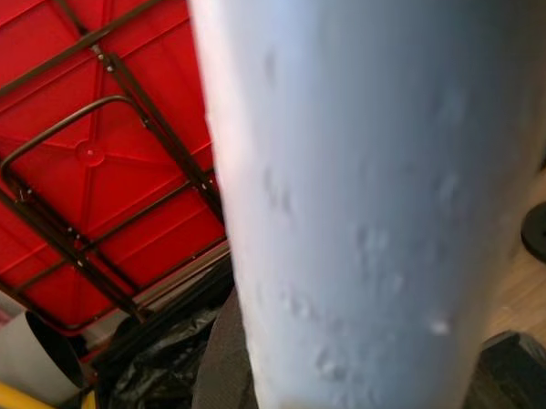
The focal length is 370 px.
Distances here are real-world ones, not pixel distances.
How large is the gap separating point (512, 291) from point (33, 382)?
3.936 feet

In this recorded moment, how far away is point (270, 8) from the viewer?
35 millimetres

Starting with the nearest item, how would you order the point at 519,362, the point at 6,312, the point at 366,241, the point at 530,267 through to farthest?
the point at 366,241, the point at 519,362, the point at 530,267, the point at 6,312

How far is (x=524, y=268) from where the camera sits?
34.89 inches

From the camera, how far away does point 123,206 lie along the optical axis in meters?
1.014

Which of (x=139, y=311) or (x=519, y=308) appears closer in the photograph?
(x=519, y=308)

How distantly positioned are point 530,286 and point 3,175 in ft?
4.101

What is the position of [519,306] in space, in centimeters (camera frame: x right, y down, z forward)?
(55.8, 23.1, 82.7)

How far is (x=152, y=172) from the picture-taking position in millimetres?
997

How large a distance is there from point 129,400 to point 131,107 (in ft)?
2.208

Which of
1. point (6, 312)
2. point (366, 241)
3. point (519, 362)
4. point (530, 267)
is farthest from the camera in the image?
point (6, 312)

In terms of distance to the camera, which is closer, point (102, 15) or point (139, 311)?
point (102, 15)

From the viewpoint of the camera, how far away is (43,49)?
2.656 ft

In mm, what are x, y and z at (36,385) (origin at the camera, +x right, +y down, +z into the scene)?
(-601, 462, 951)

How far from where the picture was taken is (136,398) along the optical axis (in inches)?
32.01

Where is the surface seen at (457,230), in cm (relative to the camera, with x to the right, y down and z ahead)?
(2.1, 0.3, 4.1)

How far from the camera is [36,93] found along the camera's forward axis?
841 millimetres

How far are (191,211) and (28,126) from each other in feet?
1.466

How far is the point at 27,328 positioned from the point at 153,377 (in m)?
0.396

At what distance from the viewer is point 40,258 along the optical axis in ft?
3.313

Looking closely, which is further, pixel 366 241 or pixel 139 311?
pixel 139 311

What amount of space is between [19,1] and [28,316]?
31.22 inches

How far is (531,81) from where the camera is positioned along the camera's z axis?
3.8 cm
